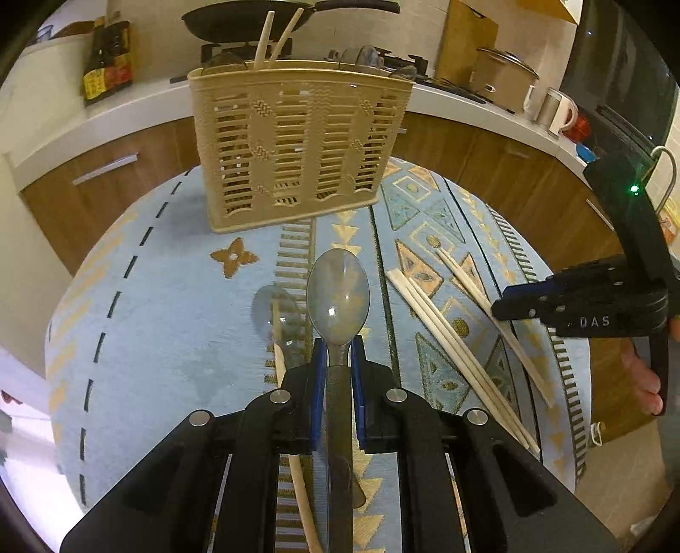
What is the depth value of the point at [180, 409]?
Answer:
5.2in
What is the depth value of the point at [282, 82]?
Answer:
5.4in
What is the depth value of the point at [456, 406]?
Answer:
6.4in
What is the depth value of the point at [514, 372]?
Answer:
7.3in
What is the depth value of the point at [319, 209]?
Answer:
10.1in
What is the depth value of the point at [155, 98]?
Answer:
8.9in
